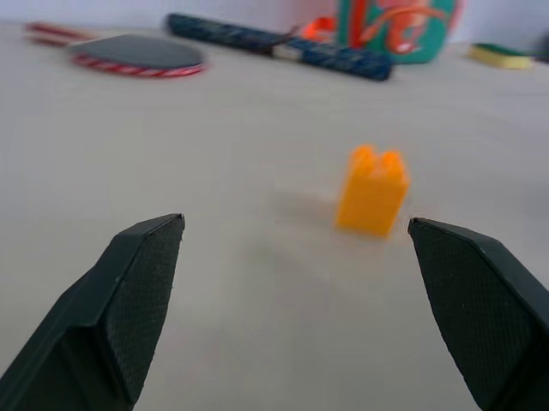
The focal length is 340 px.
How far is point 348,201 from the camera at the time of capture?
0.178 meters

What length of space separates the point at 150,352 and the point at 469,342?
7.0 cm

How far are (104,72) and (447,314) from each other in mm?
404

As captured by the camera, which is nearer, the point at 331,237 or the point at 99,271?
the point at 99,271

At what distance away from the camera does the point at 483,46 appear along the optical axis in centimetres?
67.1

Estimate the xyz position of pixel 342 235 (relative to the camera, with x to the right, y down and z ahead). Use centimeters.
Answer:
(3.6, 1.5, 18.0)

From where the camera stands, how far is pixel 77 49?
397 millimetres

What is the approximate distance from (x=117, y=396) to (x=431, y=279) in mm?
78

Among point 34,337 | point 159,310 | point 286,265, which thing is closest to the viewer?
point 34,337

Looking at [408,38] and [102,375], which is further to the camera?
[408,38]

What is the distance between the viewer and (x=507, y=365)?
6.2 centimetres

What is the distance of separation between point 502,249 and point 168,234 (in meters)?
0.079

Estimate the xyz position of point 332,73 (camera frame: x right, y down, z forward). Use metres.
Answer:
(0.082, -0.190, 0.477)

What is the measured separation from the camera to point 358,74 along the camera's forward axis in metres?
0.476

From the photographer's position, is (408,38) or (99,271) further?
(408,38)

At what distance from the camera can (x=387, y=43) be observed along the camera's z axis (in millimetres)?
526

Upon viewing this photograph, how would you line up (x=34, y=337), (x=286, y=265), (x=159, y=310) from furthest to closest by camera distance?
(x=286, y=265) → (x=159, y=310) → (x=34, y=337)

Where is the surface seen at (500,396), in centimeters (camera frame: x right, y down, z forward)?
(4.3, 3.6, 6.3)

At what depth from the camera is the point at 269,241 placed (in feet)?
0.557

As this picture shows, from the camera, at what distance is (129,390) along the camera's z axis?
0.064m

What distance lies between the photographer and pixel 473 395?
0.069 m

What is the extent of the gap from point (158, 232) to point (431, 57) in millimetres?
626
